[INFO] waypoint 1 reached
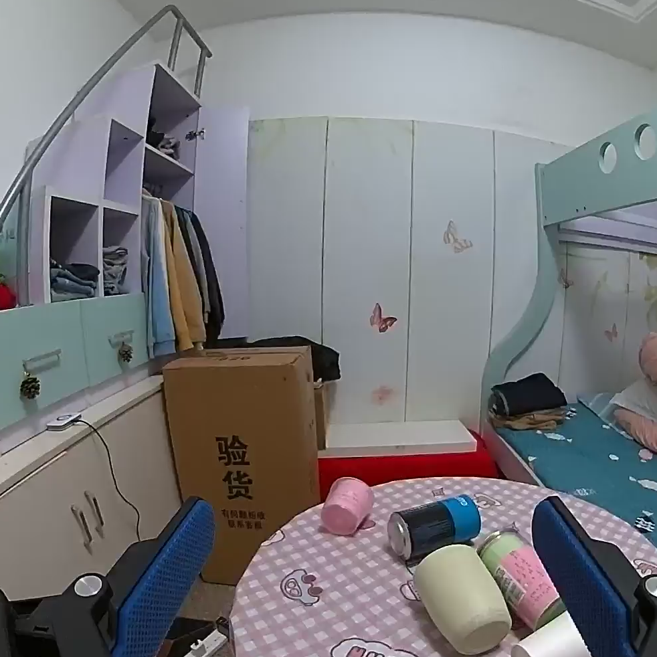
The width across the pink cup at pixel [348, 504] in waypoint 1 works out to seven centimetres.
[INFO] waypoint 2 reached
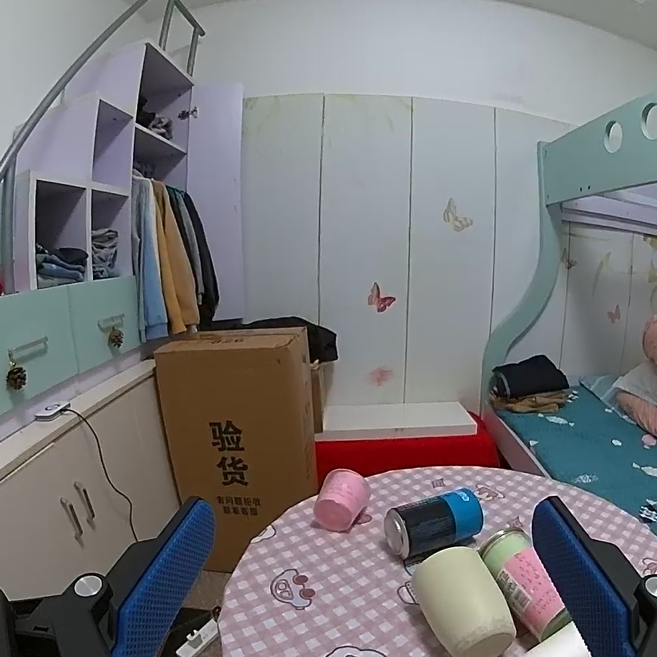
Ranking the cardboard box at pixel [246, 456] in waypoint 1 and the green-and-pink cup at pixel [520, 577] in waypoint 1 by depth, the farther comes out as the cardboard box.
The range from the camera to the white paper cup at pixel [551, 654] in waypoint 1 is twenty-seven centimetres.
